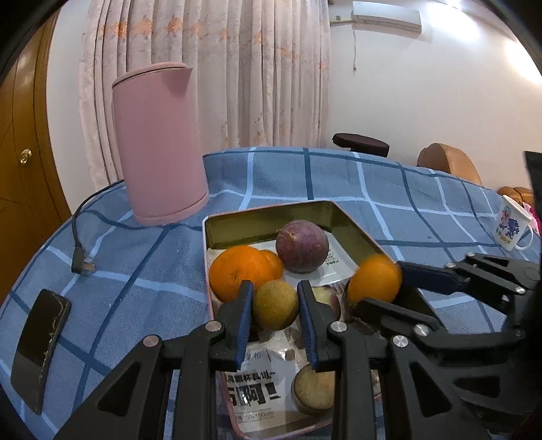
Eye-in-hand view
Measured from the camera, the closer of point <235, 68> and point <197, 398> is point <197, 398>.
Comparing point <250, 162> and point <137, 189>, the more distant object is point <250, 162>.
The camera is separated from point <236, 213> by 0.215 m.
Of point <113, 208> and point <386, 287>, nearest the camera position is point <386, 287>.
The vector from point <137, 189> to point <236, 213> has a length of 0.164 m.
